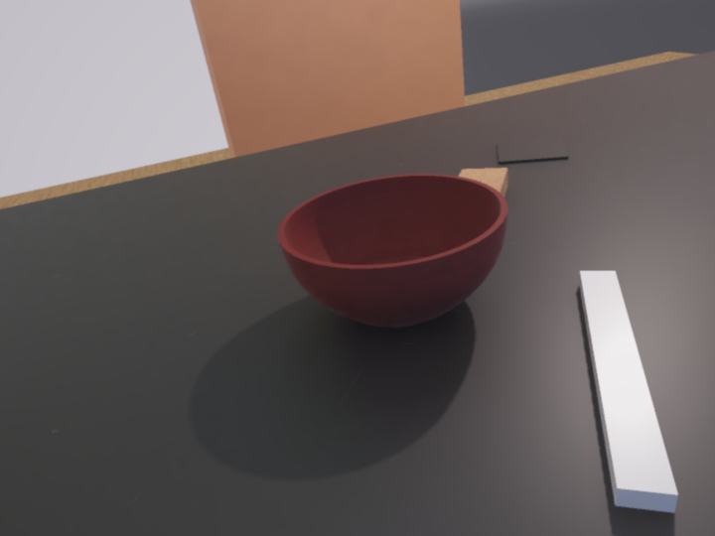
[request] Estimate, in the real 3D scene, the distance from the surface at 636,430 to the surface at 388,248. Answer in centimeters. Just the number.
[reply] 15.4
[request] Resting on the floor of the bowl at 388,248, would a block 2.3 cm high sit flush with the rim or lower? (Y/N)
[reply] Y
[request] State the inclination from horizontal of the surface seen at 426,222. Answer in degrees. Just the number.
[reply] 59
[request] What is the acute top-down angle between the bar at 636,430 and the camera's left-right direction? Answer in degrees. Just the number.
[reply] 75
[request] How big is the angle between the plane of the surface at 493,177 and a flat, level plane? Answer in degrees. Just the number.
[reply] 0
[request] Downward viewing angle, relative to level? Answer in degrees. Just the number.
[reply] 28
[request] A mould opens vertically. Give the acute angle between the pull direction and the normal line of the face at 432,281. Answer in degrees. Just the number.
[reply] 81
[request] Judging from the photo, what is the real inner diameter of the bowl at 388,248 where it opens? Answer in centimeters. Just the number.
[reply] 9.7
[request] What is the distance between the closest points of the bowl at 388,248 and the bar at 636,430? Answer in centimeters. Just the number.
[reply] 4.0
